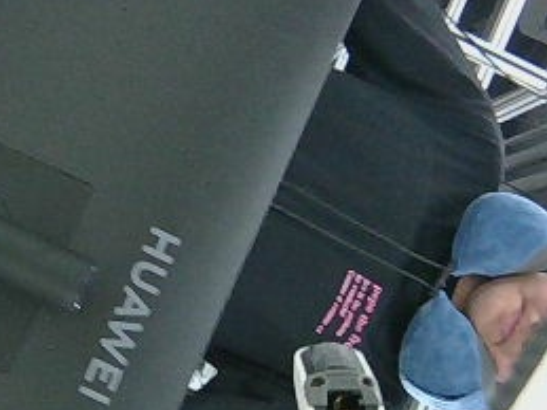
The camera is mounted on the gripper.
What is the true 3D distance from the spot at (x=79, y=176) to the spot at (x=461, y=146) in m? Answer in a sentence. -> The Euclidean distance from the spot at (x=79, y=176) to the spot at (x=461, y=146) measures 0.796 meters.
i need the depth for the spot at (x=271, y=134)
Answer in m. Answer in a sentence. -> Seen from the camera, the spot at (x=271, y=134) lies at a depth of 0.597 meters.
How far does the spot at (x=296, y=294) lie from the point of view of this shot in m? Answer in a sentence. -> The camera sees the spot at (x=296, y=294) at a depth of 1.172 meters.
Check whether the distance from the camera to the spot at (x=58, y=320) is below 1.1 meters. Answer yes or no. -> Yes
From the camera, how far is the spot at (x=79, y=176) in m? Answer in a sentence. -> The spot at (x=79, y=176) sits 0.570 meters from the camera.
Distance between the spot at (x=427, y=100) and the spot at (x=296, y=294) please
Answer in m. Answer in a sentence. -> A string stretched from the spot at (x=427, y=100) to the spot at (x=296, y=294) would measure 0.311 meters.
